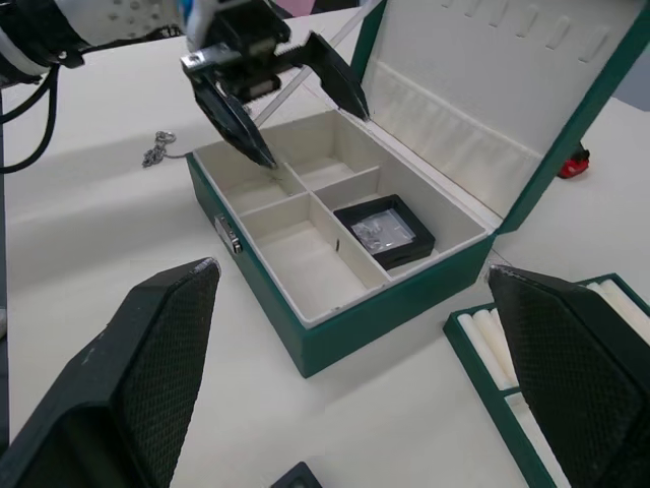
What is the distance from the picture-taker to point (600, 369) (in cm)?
6.3

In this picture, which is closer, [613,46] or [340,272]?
[613,46]

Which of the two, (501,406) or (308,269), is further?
(308,269)

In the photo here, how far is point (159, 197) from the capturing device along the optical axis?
0.40 m

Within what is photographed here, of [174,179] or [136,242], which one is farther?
[174,179]

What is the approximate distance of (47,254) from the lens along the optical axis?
1.132 feet

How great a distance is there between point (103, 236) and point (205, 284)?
0.32 metres

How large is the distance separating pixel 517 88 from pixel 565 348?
0.894 ft

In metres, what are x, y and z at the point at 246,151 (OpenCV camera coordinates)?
(-0.053, -0.062, 0.268)

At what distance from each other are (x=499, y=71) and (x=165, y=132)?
1.228 feet

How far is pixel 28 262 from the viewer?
337 mm

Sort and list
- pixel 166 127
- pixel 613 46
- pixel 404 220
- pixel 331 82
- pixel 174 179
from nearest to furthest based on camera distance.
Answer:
1. pixel 613 46
2. pixel 331 82
3. pixel 404 220
4. pixel 174 179
5. pixel 166 127

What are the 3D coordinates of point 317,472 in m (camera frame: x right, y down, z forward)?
(-0.004, 0.138, 0.240)

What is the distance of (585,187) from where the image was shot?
1.449 feet

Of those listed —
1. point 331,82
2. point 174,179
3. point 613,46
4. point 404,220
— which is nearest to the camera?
point 613,46

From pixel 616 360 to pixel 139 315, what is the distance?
3.03 inches

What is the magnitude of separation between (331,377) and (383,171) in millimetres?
203

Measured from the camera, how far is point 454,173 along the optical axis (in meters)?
0.35

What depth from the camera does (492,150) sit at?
313mm

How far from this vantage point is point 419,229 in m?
0.36

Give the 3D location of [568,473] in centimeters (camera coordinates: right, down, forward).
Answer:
(4.5, 4.2, 7.2)

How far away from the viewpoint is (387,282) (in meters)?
0.27
